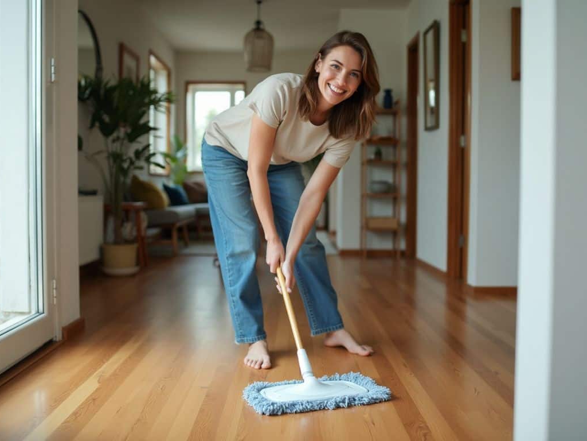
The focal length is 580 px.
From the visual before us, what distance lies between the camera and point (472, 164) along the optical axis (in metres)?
3.25

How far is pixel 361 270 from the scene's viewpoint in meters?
4.22

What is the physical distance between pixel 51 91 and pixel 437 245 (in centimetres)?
285

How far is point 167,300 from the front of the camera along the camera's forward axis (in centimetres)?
300

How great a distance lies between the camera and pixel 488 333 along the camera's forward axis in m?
2.25

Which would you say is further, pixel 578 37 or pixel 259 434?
pixel 259 434

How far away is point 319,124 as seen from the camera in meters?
1.75

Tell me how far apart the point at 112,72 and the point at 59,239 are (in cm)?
318

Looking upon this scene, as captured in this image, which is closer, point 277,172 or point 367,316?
point 277,172

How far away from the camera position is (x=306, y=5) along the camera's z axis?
17.9 feet

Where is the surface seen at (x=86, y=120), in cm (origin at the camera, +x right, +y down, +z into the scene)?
(-151, -73, 426)

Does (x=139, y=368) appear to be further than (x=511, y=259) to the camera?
No

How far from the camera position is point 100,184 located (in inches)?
183

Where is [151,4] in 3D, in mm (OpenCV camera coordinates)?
(-1375, -2080, 5612)

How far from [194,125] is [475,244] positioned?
547 cm

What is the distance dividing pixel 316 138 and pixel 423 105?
9.77 feet

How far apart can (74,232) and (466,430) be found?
1608 millimetres

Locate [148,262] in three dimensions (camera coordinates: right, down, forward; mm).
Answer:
(-1144, 332, 4578)

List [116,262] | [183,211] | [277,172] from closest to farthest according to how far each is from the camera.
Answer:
1. [277,172]
2. [116,262]
3. [183,211]

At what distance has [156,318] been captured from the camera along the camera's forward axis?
99.8 inches

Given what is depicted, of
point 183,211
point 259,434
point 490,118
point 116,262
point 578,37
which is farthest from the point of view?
point 183,211

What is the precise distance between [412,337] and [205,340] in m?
0.78

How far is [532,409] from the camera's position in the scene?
940mm
